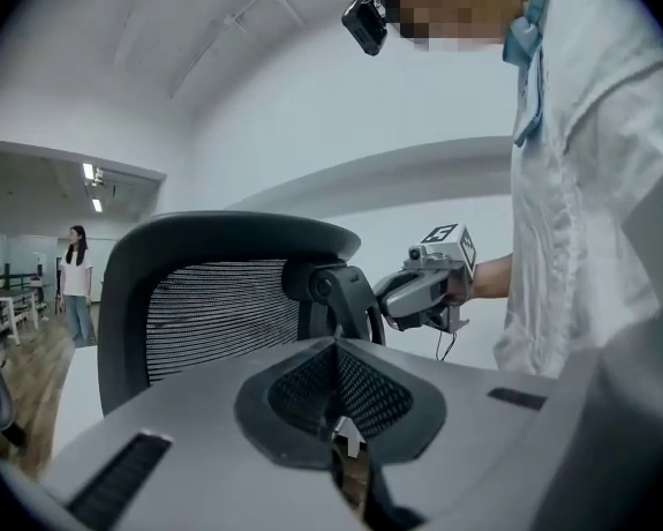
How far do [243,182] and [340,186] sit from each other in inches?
24.74

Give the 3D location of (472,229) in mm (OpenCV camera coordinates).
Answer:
(583, -147, 594)

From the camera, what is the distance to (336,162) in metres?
0.675

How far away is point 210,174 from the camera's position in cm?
120.2

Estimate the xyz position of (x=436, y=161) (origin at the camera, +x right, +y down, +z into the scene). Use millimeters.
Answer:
(437, -433, 588)

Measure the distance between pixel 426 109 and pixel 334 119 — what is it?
401 millimetres

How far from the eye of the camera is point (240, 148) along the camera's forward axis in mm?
994

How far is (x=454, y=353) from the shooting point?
0.670m

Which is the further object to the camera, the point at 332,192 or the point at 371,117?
the point at 332,192

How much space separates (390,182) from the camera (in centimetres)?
71.9

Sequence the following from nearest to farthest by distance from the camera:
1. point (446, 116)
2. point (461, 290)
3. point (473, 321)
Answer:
point (461, 290), point (446, 116), point (473, 321)

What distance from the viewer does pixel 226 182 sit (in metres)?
1.070

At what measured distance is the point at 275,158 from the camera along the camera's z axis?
0.833 meters

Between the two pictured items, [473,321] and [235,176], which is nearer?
[473,321]

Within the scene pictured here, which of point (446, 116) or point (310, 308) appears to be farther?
point (446, 116)

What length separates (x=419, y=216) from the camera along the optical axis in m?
0.696

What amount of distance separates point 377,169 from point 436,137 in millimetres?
279

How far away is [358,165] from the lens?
0.679 meters

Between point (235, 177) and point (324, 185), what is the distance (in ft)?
2.173

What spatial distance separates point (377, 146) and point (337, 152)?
177 mm

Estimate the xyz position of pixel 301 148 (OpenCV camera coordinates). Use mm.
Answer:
(-150, -575, 748)

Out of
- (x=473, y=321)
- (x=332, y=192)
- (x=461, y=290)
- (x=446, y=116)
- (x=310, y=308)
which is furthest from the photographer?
(x=332, y=192)

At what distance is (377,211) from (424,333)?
0.615 m
